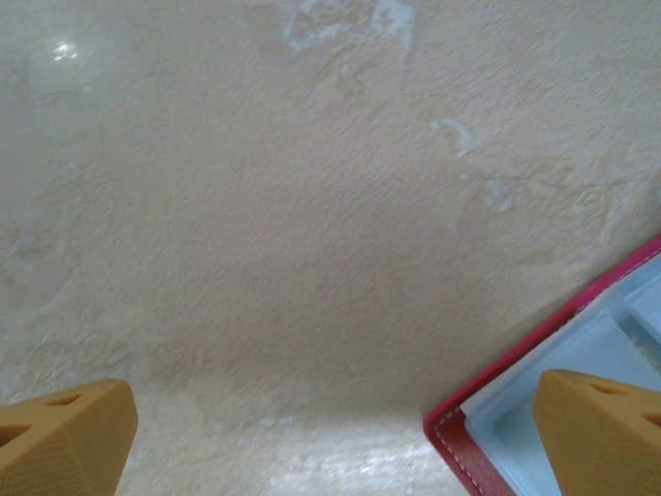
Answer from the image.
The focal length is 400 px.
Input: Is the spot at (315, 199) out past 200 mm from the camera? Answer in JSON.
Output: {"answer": false}
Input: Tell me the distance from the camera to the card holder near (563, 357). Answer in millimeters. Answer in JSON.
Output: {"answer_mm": 120}
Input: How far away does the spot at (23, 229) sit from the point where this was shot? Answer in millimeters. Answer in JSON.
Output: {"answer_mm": 133}
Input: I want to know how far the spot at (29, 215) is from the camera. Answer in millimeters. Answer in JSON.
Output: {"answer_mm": 133}
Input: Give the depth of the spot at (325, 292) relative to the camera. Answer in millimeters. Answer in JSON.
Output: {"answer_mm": 127}
